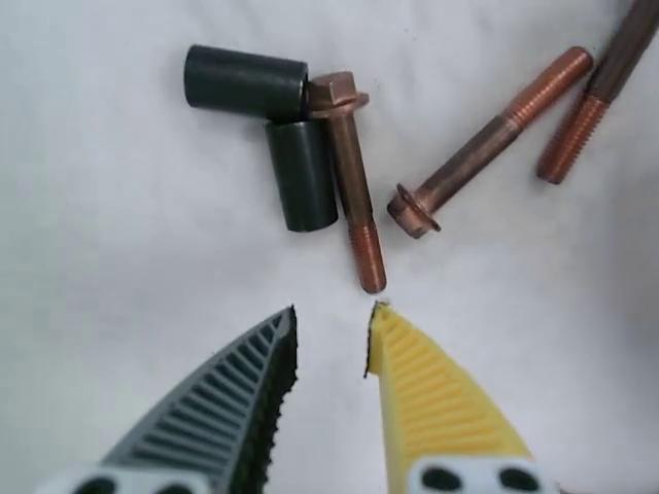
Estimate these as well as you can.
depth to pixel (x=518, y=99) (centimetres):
14
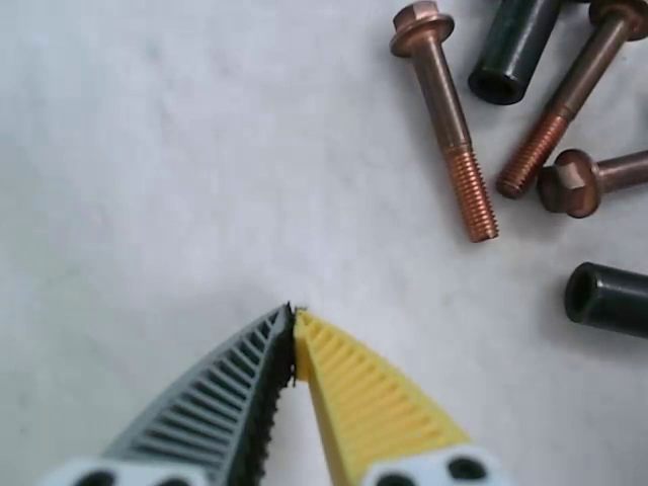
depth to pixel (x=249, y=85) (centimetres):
16
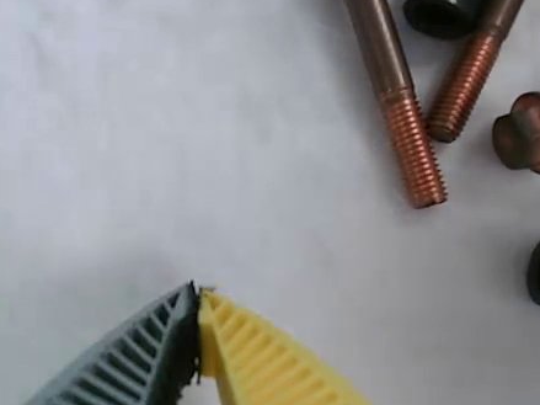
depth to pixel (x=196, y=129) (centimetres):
15
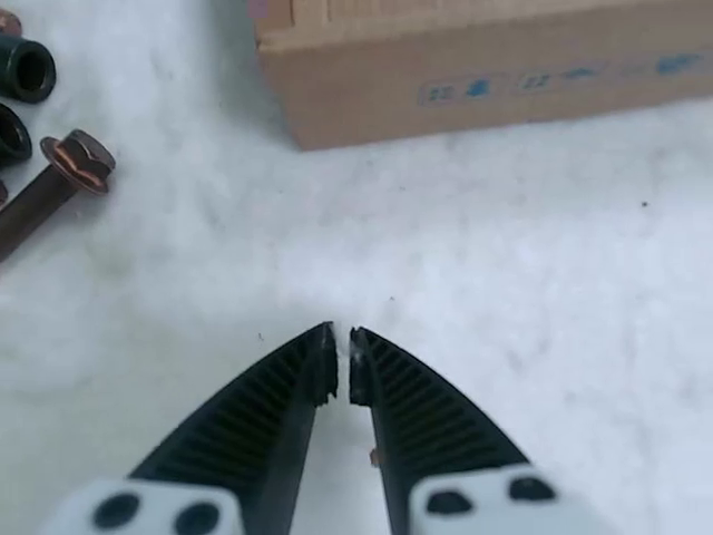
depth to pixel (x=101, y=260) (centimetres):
14
